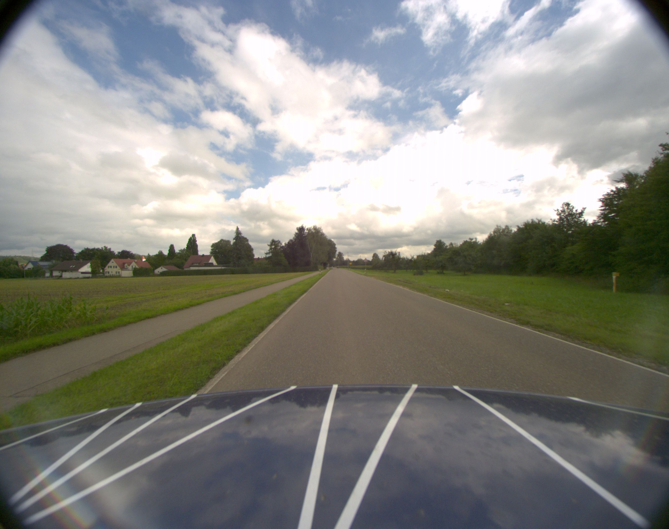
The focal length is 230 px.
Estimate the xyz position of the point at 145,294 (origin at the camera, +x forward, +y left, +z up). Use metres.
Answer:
(23.41, 18.96, -2.73)

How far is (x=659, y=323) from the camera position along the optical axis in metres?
6.16

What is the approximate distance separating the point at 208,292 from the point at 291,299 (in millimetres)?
14382

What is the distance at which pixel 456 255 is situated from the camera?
46958 millimetres

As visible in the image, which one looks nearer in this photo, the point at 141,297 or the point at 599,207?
the point at 141,297

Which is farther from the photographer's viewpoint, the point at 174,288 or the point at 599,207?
the point at 174,288

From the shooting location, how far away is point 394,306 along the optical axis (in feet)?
31.2

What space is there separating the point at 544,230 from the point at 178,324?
49.7 meters

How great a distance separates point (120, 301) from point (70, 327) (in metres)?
13.0

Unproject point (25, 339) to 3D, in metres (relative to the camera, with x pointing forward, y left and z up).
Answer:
(7.06, 9.34, -2.18)

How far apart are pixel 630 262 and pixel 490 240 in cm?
4246

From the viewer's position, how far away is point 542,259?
121 ft

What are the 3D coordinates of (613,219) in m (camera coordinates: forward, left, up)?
(21.87, -25.83, 4.39)

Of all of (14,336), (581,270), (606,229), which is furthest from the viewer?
(581,270)

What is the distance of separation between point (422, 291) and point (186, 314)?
13.4 meters

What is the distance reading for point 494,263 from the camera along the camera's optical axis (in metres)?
56.4

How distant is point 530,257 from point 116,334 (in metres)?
55.3

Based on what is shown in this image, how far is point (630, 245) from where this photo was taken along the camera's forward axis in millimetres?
18701

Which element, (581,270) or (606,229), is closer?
(606,229)

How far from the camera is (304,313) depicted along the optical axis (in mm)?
8206

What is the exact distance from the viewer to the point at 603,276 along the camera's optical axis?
22965 mm

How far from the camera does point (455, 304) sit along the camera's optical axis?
1046cm

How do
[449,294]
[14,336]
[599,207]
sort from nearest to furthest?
[14,336]
[449,294]
[599,207]
